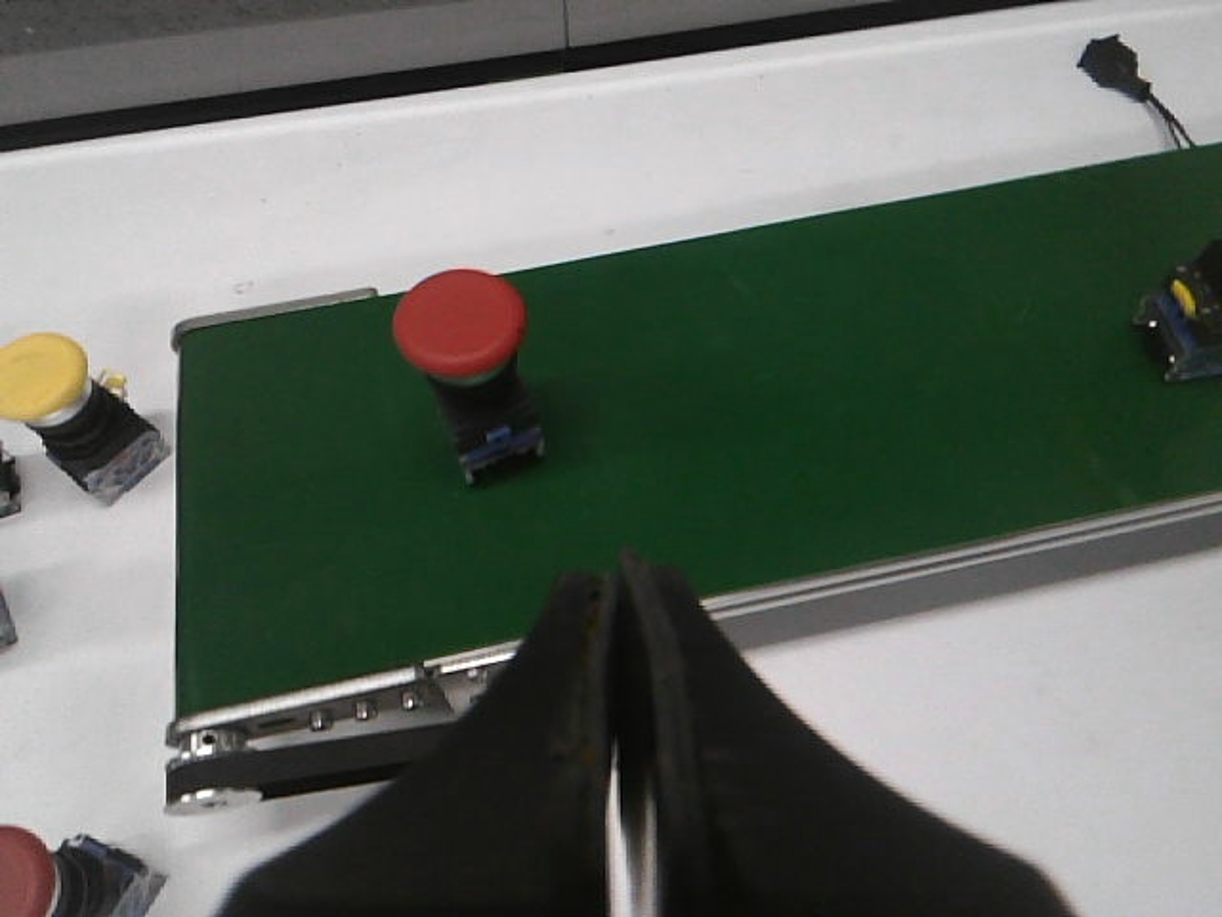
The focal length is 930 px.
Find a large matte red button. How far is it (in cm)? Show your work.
Position in the image: (461, 323)
Endpoints: (394, 323), (526, 323)
Size in the image = 526 - 394 = 132 px
Real size ≈ 3.7 cm
Distance from the camera = focal length × real size / size in the image = 930 × 3.7 / 132 = 26.1 cm
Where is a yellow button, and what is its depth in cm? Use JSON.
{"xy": [44, 367], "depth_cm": 34.5}
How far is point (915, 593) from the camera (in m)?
0.369
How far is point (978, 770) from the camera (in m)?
0.344
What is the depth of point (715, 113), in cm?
50.8
